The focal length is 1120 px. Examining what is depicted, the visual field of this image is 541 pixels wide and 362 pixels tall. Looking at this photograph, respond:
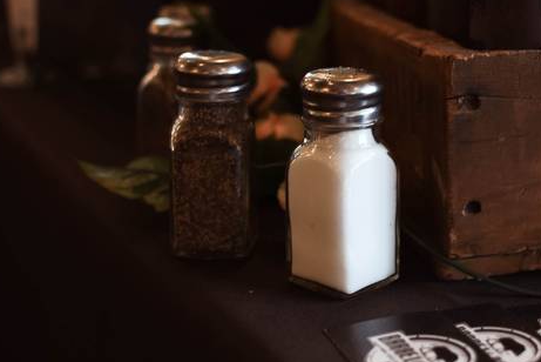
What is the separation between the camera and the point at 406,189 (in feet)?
3.00

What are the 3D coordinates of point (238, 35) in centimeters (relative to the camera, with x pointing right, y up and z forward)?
(-4, 17, 132)

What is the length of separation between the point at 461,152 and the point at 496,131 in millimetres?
30

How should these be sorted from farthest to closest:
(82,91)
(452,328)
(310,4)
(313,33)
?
(82,91) → (310,4) → (313,33) → (452,328)

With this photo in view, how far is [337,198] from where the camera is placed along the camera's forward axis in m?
0.76

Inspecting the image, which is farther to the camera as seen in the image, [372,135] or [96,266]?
[96,266]

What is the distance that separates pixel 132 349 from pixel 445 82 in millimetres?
330

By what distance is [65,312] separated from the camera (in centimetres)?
108

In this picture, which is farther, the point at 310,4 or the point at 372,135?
the point at 310,4

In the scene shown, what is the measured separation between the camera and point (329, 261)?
788mm

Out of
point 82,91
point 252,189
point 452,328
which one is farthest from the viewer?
point 82,91

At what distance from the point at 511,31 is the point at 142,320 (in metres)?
0.36

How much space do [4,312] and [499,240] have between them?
2.31ft

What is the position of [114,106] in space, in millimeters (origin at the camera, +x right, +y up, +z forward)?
(-200, 96, 1449)

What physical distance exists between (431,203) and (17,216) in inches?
23.4

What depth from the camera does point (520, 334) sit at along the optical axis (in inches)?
28.2

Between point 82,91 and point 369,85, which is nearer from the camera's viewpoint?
point 369,85

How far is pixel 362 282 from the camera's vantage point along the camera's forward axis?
31.2 inches

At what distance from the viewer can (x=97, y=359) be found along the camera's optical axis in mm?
974

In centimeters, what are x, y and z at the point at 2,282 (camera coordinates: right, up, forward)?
(-31, -12, 133)

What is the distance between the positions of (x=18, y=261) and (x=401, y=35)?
0.58 meters

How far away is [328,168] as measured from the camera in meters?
0.76

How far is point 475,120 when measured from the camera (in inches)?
31.0
